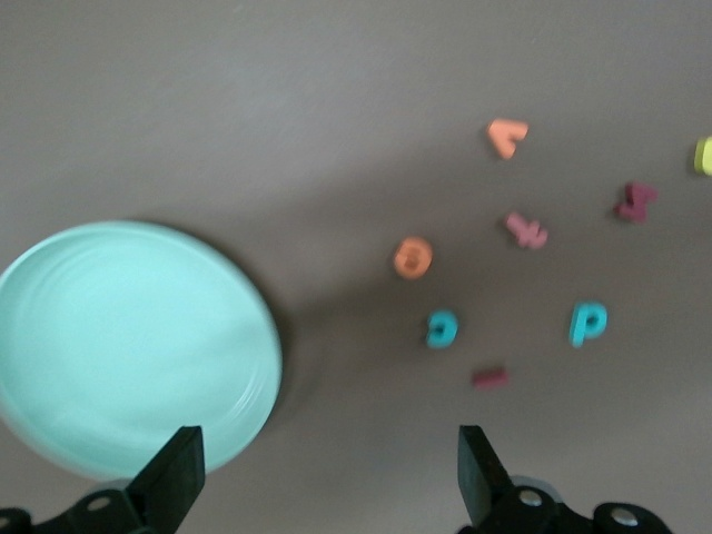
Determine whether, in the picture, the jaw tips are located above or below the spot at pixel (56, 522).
In the picture, the jaw tips are above the spot at pixel (56, 522).
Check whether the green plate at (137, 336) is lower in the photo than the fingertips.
No.
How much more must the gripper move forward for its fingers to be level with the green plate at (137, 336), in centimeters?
Roughly 14.8 centimeters ahead of the tips.
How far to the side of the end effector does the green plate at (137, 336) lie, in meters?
From here, 0.152 meters left.
